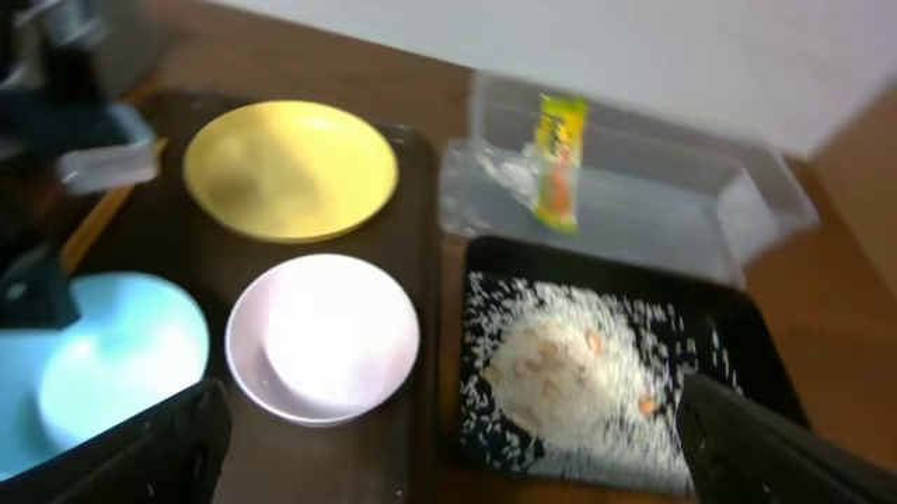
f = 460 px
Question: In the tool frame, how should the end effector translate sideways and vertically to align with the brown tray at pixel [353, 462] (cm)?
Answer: left: 5.9 and down: 17.4

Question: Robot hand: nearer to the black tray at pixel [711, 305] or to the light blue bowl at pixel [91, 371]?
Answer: light blue bowl

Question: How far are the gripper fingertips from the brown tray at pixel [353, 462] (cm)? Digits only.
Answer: 22.7

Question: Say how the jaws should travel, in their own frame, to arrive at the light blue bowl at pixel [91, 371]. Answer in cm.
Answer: left: 22.6, down: 11.9 and forward: 15.5

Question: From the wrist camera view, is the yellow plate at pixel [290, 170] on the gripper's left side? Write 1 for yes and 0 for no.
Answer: 1

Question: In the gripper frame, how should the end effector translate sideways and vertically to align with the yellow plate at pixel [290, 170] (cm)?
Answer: left: 15.0 and down: 4.0

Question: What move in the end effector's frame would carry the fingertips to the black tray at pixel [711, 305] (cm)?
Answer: right: 24.7, down: 15.2 and forward: 29.2

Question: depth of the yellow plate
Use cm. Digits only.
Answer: 43.6

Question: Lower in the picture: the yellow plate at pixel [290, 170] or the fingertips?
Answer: the fingertips

